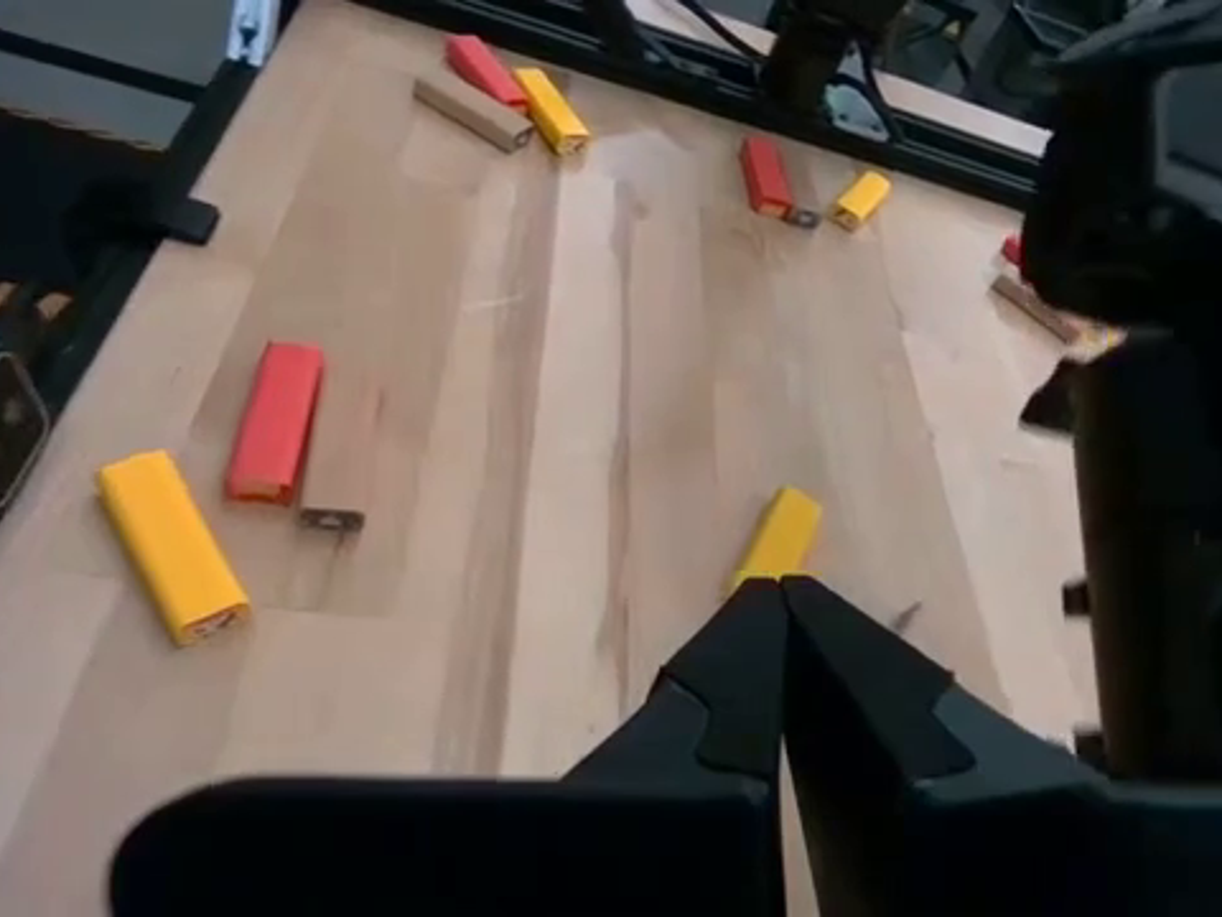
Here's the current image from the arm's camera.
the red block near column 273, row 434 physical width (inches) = 1
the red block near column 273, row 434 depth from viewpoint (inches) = 13
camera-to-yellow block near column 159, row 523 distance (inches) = 11
